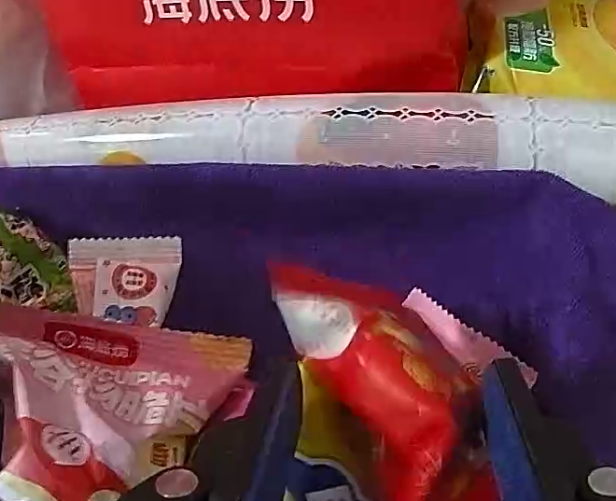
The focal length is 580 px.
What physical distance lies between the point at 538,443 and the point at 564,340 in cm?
10.2

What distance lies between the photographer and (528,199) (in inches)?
8.36

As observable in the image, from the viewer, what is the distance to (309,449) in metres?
0.122

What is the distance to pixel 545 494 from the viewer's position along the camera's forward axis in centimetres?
7.0

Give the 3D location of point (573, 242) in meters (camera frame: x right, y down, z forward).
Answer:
(0.098, -0.003, 0.196)

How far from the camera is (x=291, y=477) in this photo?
0.385ft

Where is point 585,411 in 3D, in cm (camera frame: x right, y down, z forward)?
(8.0, 4.9, 15.1)

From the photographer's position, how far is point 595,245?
0.194 metres

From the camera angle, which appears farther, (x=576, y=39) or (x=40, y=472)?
(x=576, y=39)

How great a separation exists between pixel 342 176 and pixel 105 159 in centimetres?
11.5

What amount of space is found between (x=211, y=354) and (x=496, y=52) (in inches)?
8.22

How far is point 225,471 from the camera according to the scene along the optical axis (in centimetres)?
8.3

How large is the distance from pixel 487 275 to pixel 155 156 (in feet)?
0.508

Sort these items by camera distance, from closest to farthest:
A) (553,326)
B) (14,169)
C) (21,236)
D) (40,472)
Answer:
(40,472)
(553,326)
(21,236)
(14,169)

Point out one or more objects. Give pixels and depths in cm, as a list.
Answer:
- glossy red snack packet (400,393): 10.9 cm
- yellow crisp bag (587,38): 26.6 cm

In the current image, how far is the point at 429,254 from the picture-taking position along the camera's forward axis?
227 millimetres

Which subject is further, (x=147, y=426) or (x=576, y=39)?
(x=576, y=39)

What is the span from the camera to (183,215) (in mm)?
257
